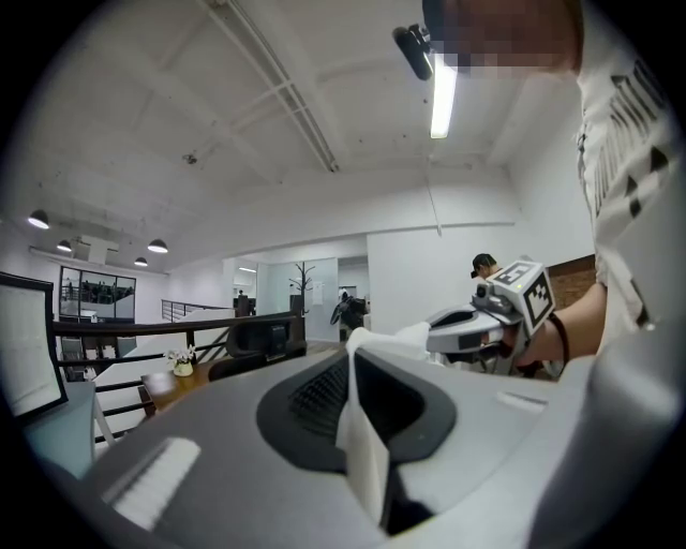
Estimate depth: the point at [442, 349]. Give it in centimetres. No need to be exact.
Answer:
The depth is 17 centimetres.
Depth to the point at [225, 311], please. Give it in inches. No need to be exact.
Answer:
Looks like 111 inches.
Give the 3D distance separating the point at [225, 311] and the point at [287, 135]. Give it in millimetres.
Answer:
roughly 3412 millimetres
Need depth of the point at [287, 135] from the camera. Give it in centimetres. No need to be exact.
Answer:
Close to 196 centimetres.
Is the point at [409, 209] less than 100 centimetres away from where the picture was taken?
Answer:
no
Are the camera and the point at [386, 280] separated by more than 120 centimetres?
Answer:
yes
